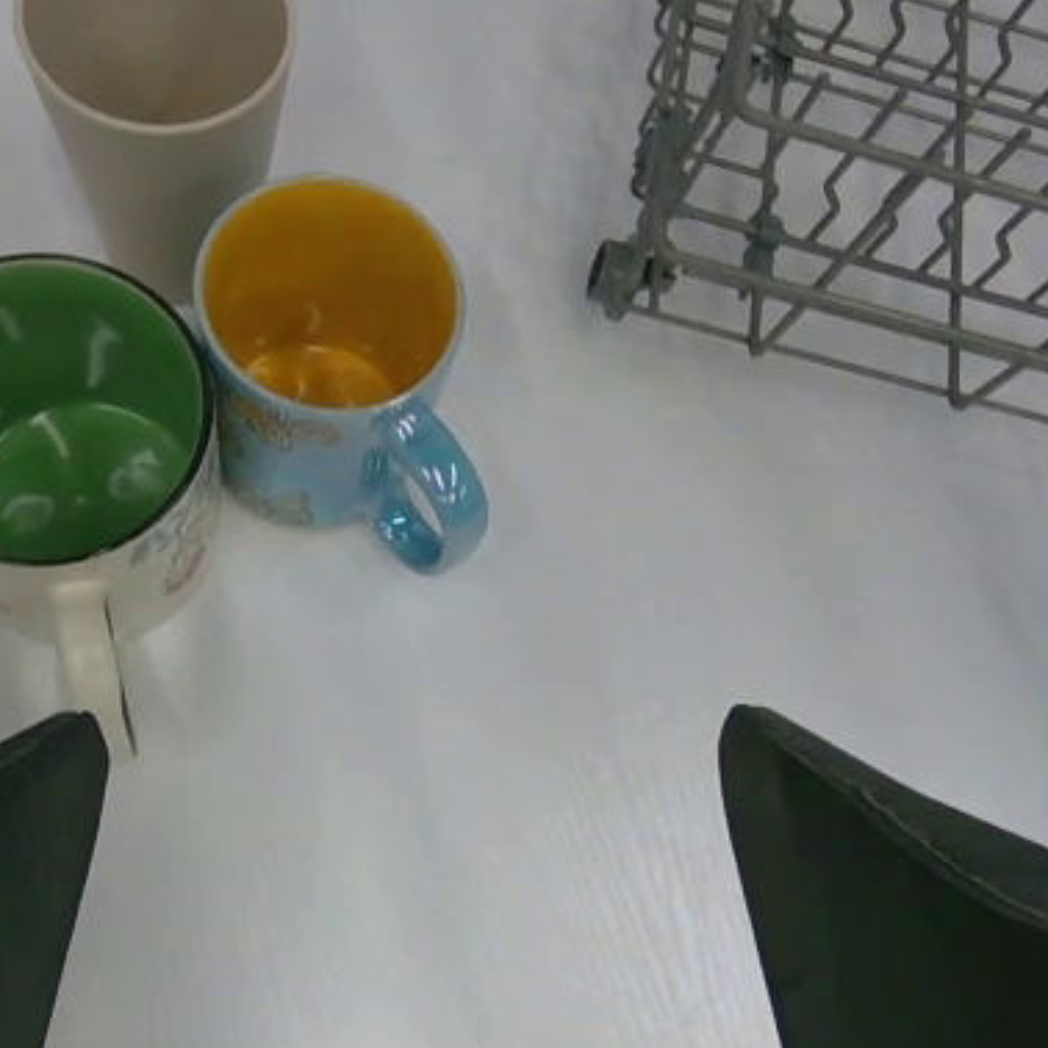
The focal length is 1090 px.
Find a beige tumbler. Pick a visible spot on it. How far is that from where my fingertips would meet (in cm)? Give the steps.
Where the fingertips would meet: pixel (409, 737), depth ≈ 14.9 cm
Beige tumbler: pixel (156, 34), depth ≈ 38.6 cm
Ahead = object depth - fingertip depth = 38.6 - 14.9 = 23.7 cm
Right of the fingertips ≈ -8.9 cm
Down from the fingertips ≈ -22.1 cm
Total distance = sqrt(ahead^2 + right^2 + down^2) = sqrt(23.7^2 + (-8.9)^2 + (-22.1)^2) = 33.6 cm
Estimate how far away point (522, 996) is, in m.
0.40
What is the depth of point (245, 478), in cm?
39.7
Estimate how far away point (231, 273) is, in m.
0.36
